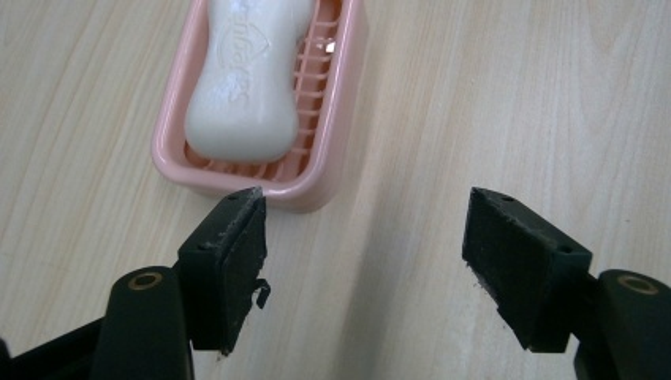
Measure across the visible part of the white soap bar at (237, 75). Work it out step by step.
True size ≈ 3.8 cm
Edge pixels: (201, 71), (292, 83)
Size in pixels = √((292 - 201)² + (83 - 71)²) = 92 px
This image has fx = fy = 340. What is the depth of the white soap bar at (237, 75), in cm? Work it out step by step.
Depth = focal length · true size / size in pixels = 340 · 3.8 / 92 = 14.0 cm
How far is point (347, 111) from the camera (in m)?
0.169
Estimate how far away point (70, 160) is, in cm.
20.0
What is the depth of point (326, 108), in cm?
15.2
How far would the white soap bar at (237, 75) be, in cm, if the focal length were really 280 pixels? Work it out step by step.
Depth = focal length · true size / size in pixels = 280 · 3.8 / 92 = 11.6 cm
